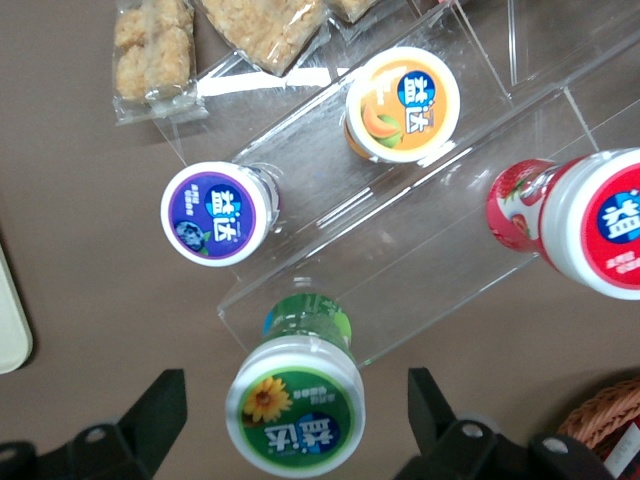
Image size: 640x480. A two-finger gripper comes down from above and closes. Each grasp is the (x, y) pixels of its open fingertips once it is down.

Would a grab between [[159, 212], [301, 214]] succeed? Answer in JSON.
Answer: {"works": true}

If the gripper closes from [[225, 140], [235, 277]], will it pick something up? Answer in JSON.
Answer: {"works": true}

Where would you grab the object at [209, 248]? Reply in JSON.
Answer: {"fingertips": [[206, 147], [251, 270]]}

